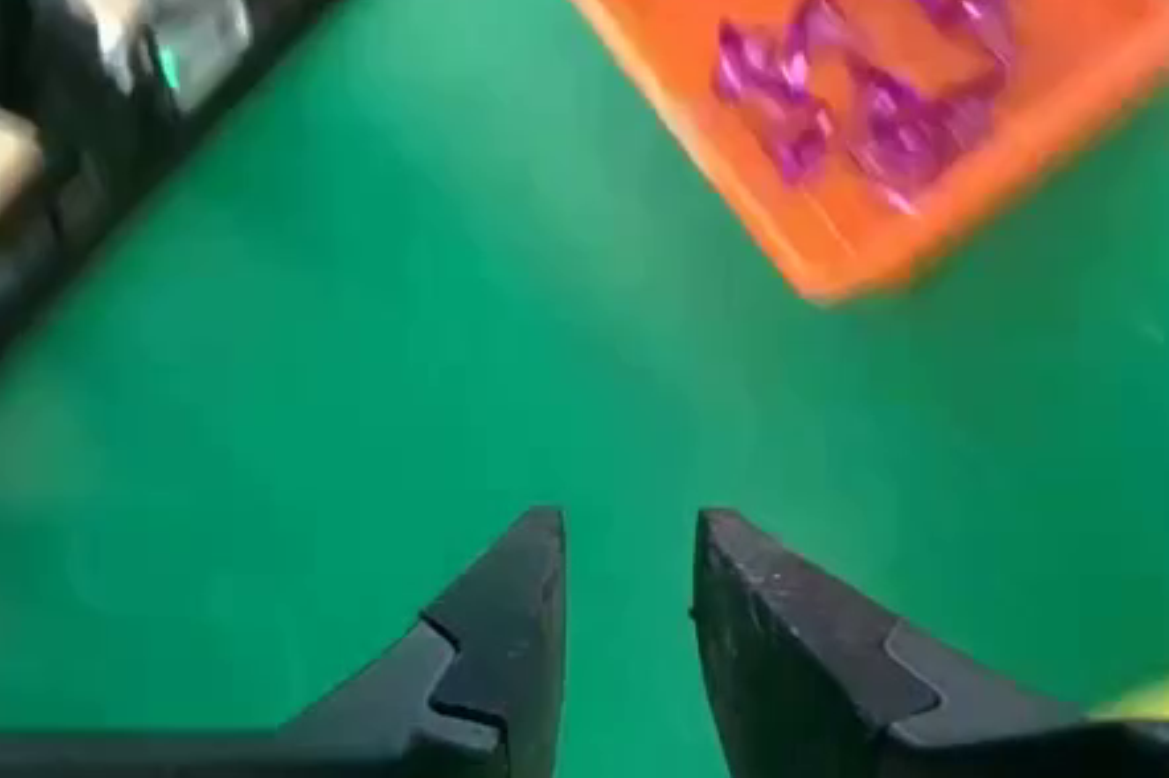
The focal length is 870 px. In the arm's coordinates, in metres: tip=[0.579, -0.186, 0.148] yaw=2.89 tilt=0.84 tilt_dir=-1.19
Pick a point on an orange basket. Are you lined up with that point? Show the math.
Orange basket: at (1120, 1)
Where the gripper would land if lowered straight down: (902, 611)
Offset right in the picture ≈ 0.068 m
Offset up in the picture ≈ 0.139 m
Picture right, in the arm's axes = (cos(yaw), sin(yaw)) = (cos(2.89), sin(2.89)) = (-0.969, 0.249)
Picture up, in the arm's axes = (-sin(yaw), cos(yaw)) = (-0.249, -0.969)
Move = offset right × picture right + offset up × picture up = 0.068 × (-0.969, 0.249) + 0.139 × (-0.249, -0.969) = (-0.101, -0.118) m
Target = tip + move = (0.579, -0.186) + (-0.101, -0.118) = (0.478, -0.304) m
Distance to move = √((-0.101)² + (-0.118)²) = 0.155 m
Lined up (within 0.02 m)? 0.155 ≥ 0.02, so no
